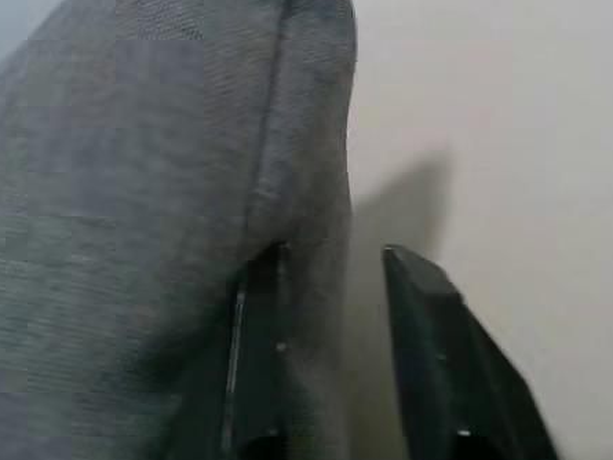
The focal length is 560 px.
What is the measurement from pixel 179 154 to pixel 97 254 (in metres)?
0.020

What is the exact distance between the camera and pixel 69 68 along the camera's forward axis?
3.71 inches

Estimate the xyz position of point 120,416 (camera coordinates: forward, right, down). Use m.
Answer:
(0.083, -0.027, 0.027)

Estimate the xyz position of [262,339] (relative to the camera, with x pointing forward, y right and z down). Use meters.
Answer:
(0.080, -0.006, 0.015)

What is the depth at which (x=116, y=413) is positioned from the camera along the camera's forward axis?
0.273 feet

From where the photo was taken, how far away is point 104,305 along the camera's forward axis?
84mm

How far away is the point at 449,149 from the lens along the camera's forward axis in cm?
21.0

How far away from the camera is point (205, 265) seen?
0.090m

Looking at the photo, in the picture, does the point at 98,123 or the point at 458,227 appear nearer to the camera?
the point at 98,123

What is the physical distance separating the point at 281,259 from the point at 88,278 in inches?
1.23

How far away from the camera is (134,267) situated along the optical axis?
0.281 ft

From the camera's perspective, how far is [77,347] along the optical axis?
83 mm

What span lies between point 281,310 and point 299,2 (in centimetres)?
6.3

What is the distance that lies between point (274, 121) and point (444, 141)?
0.127 meters

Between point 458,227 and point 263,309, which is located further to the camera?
point 458,227

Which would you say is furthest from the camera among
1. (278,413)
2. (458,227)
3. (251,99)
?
(458,227)

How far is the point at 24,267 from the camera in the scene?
85 mm

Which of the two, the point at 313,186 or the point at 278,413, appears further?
the point at 313,186

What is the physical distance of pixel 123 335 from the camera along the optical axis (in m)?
0.084

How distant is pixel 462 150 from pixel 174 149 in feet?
0.460

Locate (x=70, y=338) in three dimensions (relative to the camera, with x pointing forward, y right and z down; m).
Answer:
(0.083, -0.035, 0.016)

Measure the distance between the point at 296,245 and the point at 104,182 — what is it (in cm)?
3.5

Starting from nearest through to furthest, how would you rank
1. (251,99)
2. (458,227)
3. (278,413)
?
(278,413), (251,99), (458,227)
